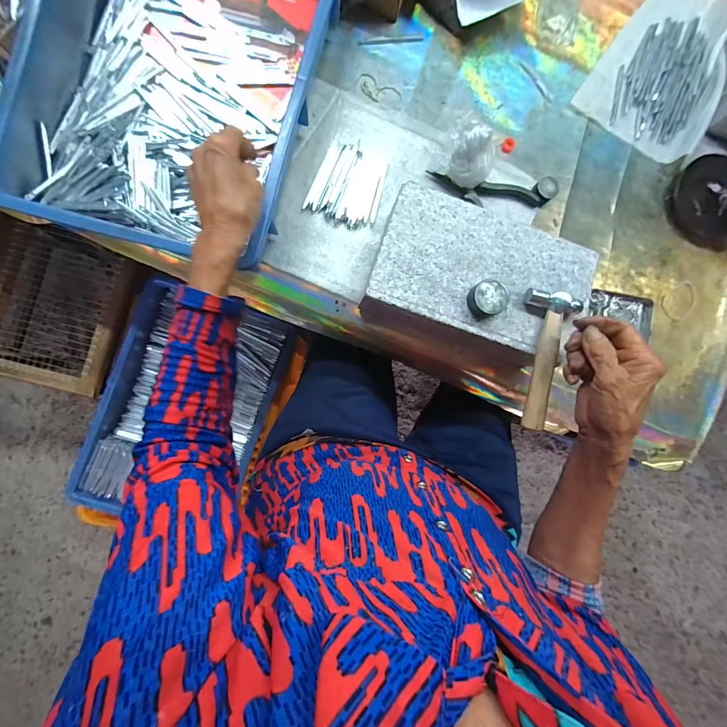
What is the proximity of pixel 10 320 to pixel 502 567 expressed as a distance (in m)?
0.903

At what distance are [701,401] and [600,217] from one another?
296 mm

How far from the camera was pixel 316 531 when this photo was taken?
255 millimetres

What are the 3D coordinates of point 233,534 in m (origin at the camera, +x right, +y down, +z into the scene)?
(-0.088, 0.116, 0.220)

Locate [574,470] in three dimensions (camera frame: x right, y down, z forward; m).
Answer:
(0.212, 0.107, 0.327)

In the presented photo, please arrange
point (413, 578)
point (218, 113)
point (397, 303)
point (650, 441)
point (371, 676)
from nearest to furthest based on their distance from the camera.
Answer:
point (371, 676), point (413, 578), point (397, 303), point (218, 113), point (650, 441)

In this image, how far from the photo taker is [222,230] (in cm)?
27.7

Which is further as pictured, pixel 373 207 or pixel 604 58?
pixel 604 58

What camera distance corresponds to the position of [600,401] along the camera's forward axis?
0.947 ft

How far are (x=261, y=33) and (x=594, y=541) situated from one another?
713mm

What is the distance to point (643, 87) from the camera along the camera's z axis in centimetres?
48.9

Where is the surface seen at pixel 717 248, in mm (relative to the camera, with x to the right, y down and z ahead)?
(527, -172, 484)

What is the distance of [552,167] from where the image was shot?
1.535ft

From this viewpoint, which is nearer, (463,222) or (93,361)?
(463,222)

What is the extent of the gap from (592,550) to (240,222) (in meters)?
0.449

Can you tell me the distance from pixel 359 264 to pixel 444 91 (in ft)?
0.934

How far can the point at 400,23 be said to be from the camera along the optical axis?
0.471 m

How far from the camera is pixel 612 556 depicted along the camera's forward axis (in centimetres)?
99.6

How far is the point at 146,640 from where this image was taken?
0.146m

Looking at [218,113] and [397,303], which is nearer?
[397,303]

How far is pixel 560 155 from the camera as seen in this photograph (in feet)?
1.548

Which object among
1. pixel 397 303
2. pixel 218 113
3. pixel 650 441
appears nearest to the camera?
pixel 397 303

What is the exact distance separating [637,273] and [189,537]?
0.616 metres
